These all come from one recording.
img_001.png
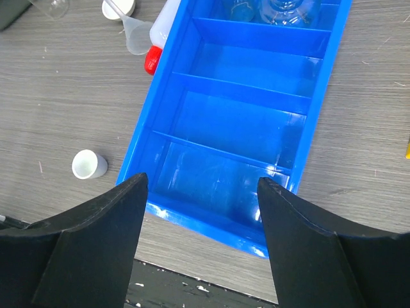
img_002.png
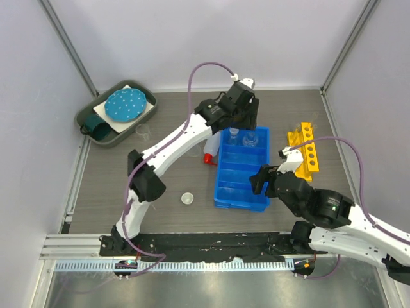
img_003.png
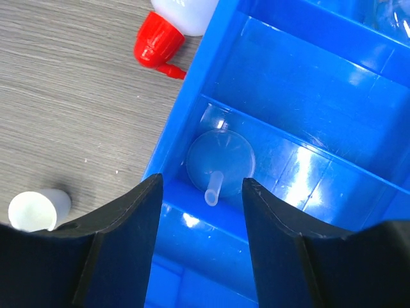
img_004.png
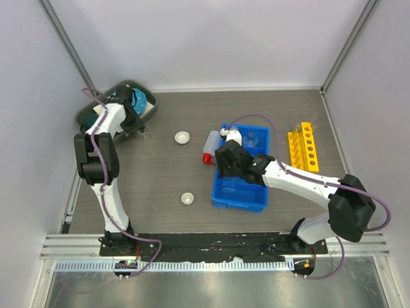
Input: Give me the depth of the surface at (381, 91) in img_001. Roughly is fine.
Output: 12 in.
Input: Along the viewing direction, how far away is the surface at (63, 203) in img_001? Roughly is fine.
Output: 17 in.
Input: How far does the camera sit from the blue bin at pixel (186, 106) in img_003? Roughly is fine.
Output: 6 in.
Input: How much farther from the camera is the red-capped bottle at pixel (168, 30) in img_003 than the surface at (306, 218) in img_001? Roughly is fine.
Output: 4 in.
